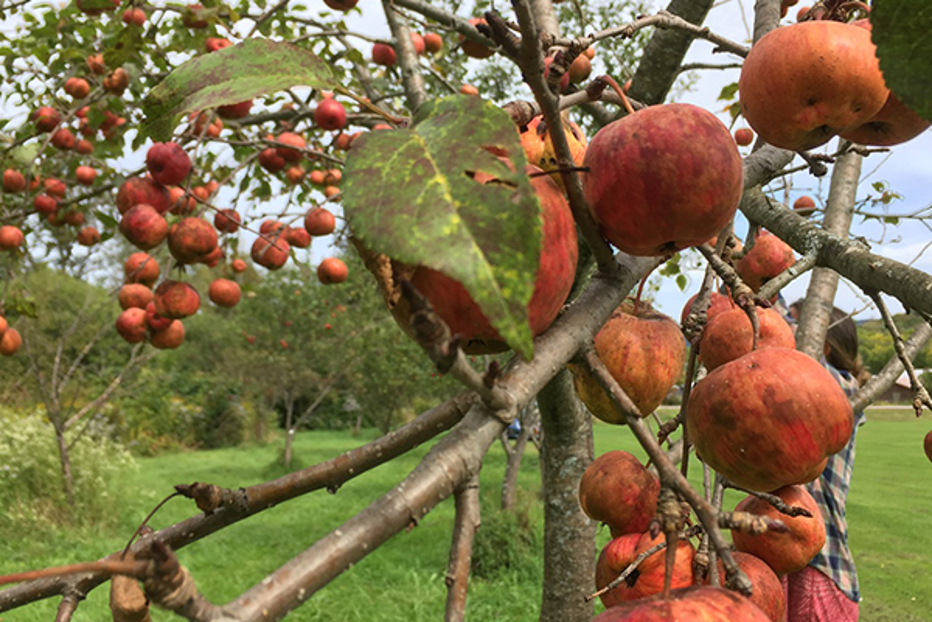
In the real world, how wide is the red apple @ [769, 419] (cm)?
approximately 7.4 cm
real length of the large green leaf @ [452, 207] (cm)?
approximately 7.9 cm
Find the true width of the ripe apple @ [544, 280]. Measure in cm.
approximately 6.1 cm
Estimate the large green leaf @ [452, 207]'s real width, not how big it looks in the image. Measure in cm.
approximately 5.1 cm
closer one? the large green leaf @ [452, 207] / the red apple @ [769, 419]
the large green leaf
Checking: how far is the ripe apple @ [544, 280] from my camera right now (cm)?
approximately 32.5 cm
